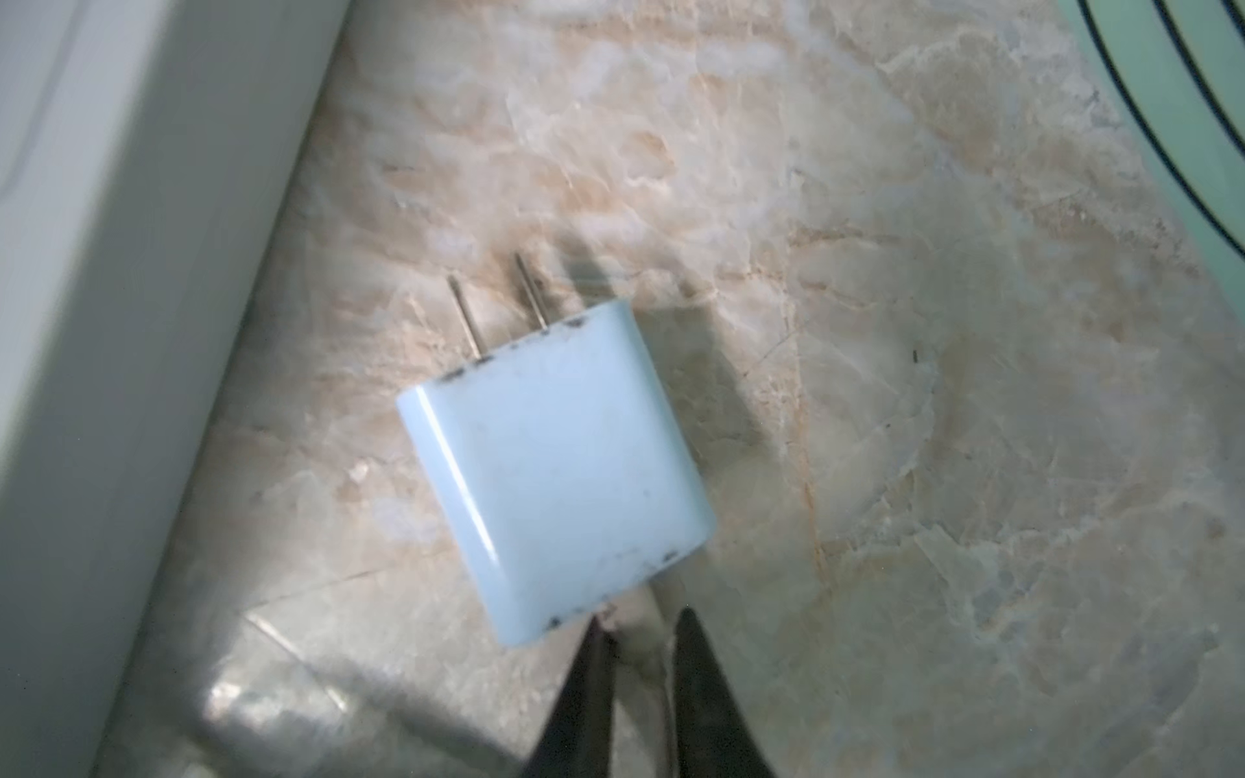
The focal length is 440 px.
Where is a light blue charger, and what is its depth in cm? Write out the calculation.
Pixel: (559, 468)
Opposite edges: (507, 344), (617, 594)
Apparent span = √((617 - 507)² + (594 - 344)²) = 273 px
Physical span ≈ 4.4 cm
Depth = focal length · physical span / apparent span = 440 · 4.4 / 273 = 7.1 cm
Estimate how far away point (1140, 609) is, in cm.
13.3
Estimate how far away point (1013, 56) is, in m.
0.122
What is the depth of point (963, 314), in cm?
11.8
